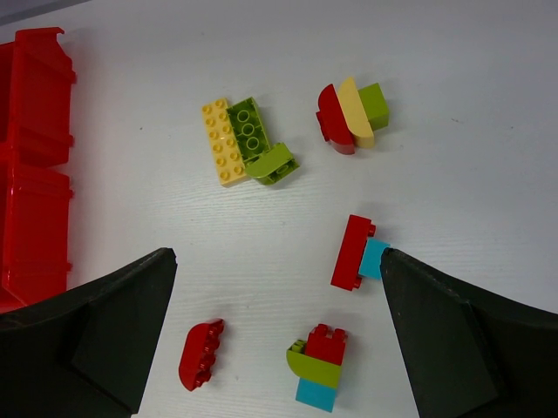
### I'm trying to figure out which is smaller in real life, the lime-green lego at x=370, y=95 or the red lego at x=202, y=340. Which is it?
the lime-green lego

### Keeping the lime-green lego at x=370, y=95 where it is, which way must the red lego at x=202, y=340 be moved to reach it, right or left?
right

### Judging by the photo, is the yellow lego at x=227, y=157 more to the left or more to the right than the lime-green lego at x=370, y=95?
left

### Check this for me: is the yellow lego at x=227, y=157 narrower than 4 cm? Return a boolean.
true

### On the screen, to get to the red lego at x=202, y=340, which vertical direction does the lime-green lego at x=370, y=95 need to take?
down

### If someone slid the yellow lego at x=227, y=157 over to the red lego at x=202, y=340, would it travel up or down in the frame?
down

